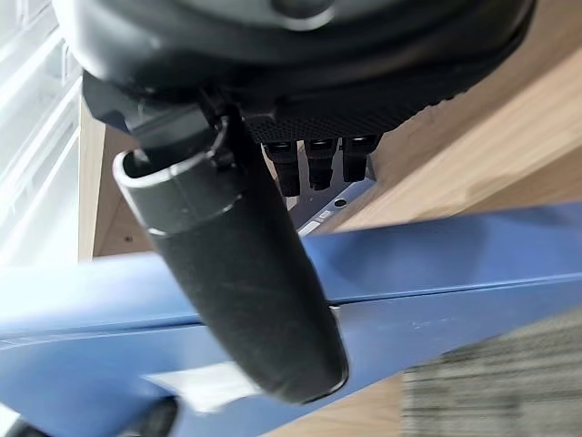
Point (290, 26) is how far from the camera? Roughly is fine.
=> 2 in
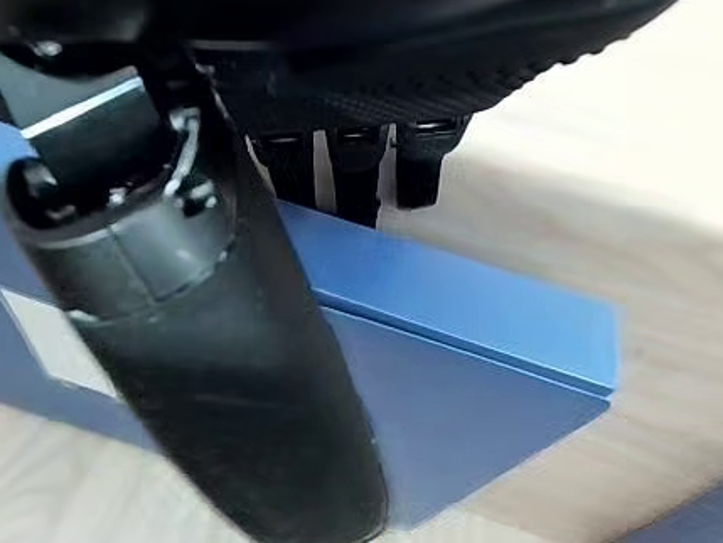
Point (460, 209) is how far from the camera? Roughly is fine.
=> 6 in
